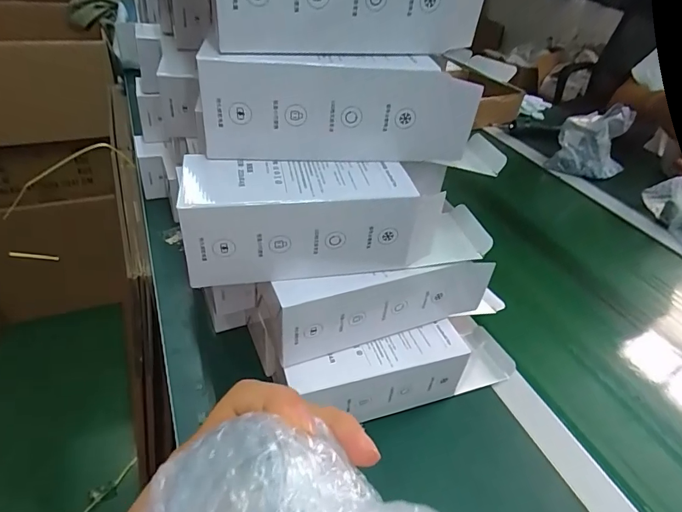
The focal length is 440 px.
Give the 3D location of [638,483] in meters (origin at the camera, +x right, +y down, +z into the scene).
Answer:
(0.263, 0.200, 0.384)

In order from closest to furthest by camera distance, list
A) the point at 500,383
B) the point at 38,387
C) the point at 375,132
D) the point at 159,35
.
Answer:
the point at 375,132 < the point at 500,383 < the point at 159,35 < the point at 38,387

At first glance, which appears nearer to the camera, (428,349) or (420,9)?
(420,9)

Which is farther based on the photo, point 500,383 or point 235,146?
point 500,383

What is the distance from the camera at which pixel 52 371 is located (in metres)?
1.33

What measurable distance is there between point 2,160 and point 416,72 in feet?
3.68

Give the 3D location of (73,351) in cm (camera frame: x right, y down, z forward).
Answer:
(-81.6, 29.2, 133.0)

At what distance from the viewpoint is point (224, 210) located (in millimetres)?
280

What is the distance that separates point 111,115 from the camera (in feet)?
3.58

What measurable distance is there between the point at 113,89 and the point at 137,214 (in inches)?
20.23

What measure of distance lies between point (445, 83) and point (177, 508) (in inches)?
11.15

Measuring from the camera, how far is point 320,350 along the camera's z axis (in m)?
0.36

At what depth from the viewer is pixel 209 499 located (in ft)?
0.49

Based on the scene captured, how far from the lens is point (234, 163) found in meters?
0.32

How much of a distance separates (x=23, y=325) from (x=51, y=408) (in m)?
0.28

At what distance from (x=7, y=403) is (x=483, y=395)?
4.805 feet

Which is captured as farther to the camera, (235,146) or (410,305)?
(410,305)

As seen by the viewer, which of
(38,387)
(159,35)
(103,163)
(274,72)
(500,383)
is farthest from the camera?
(38,387)

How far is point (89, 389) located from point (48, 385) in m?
0.11

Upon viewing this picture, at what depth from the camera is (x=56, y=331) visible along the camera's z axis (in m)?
1.31

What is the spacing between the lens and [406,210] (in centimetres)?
30.8

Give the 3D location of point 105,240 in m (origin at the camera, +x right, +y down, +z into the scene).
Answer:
(-0.683, -0.046, 1.267)

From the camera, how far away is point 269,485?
145 mm
